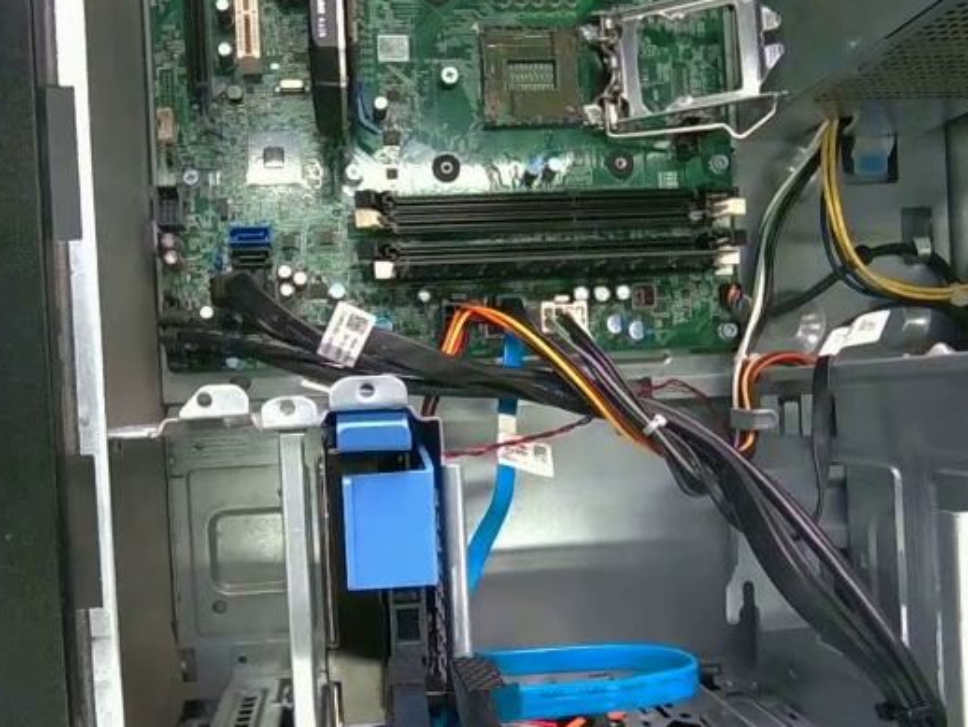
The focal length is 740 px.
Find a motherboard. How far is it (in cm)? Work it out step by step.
Pixel: (380, 141)
Opposite edges: (156, 150), (731, 150)
Span in pixels = 731 - 156 = 575 px
Physical span ≈ 24.5 cm
Depth = focal length * physical span / span in pixels = 740 * 24.5 / 575 = 31.5 cm
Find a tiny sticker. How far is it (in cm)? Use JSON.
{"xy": [350, 324], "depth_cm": 23.5}
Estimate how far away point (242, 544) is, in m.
0.318
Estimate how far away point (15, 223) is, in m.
0.147
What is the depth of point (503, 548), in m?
0.331
